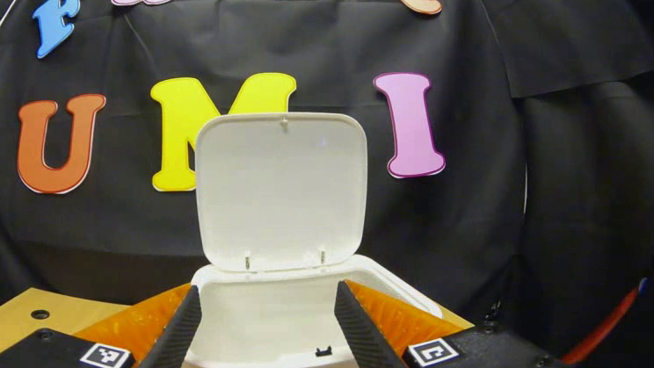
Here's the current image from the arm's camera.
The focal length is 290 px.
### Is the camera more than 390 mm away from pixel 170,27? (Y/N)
Y.

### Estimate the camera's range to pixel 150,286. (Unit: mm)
Depth: 500 mm.

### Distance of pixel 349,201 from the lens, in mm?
Depth: 307 mm.

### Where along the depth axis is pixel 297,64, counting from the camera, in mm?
Maybe 602 mm.

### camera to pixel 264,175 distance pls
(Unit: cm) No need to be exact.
Its depth is about 28 cm.

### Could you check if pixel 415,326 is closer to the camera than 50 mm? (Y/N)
N.

